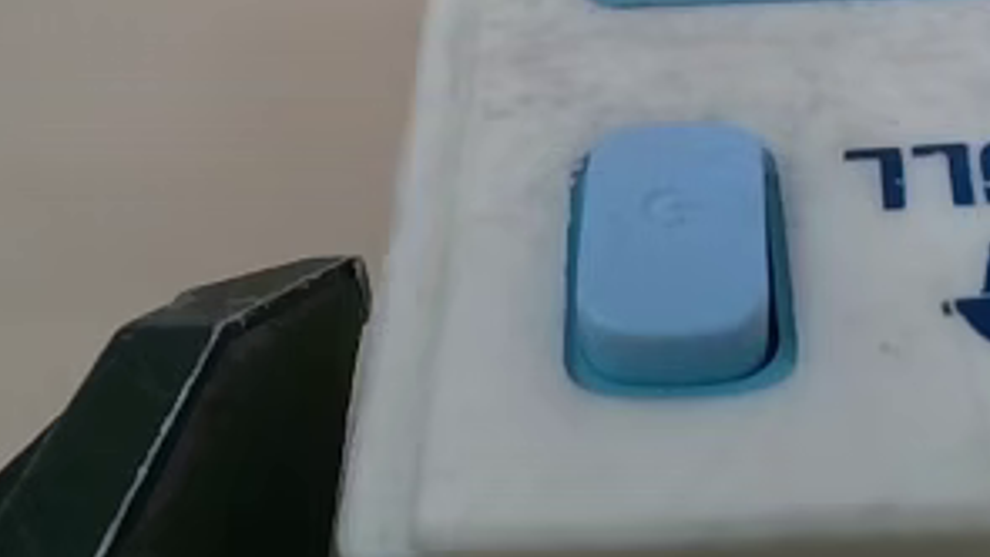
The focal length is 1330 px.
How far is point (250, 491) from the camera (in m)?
0.074
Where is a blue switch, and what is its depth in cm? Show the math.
Location: (679, 263)
Edges: (572, 258), (776, 258)
Span in pixels = 776 - 572 = 204 px
Actual span ≈ 1.1 cm
Distance = focal length · actual span / span in pixels = 1330 · 1.1 / 204 = 7.2 cm
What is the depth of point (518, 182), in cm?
8.0
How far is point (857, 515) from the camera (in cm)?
6.5
